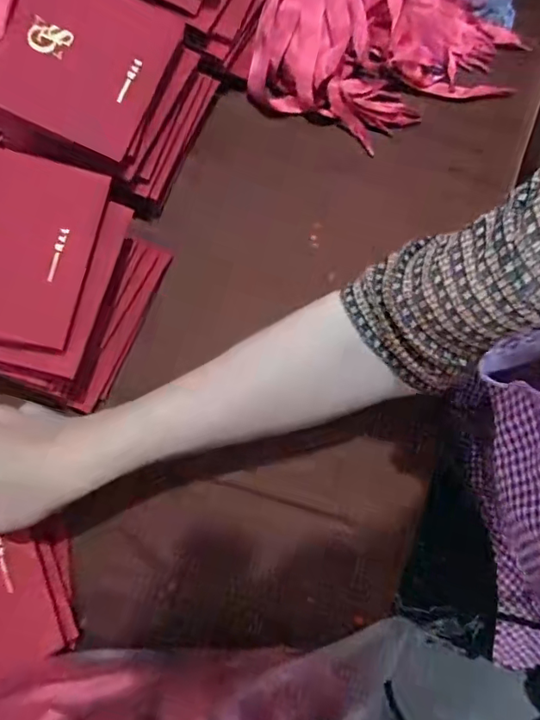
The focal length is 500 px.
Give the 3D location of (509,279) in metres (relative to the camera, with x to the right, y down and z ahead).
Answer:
(0.117, -0.041, 0.236)

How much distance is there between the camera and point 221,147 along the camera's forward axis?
0.499 m

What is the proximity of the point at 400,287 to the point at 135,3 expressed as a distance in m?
0.360

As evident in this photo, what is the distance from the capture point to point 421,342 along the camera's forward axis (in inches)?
11.54

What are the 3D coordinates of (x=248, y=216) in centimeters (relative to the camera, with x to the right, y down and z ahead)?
(-2.2, -16.4, 54.6)

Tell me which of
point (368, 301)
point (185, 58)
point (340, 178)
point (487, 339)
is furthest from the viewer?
point (340, 178)

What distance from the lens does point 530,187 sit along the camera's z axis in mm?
235

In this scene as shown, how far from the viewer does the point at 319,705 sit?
0.985ft

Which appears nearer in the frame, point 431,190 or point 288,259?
point 431,190

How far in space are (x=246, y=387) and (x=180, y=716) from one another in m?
0.176

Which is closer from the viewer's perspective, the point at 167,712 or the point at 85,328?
the point at 167,712

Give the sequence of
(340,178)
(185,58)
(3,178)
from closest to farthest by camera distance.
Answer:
(3,178) → (185,58) → (340,178)

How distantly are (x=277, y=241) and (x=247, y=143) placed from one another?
112mm

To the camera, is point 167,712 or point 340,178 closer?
point 167,712

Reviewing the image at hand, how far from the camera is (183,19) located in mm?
430

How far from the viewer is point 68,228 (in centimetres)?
38.0

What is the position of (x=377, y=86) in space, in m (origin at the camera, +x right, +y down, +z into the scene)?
(0.109, -0.277, 0.471)

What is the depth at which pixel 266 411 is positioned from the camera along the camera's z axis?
341 millimetres

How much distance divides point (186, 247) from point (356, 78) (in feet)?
0.842

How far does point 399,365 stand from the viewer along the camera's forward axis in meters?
0.324

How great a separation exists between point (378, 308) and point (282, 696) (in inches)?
8.81

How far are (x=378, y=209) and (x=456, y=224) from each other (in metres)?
0.083

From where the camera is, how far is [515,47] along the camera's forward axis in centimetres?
47.4
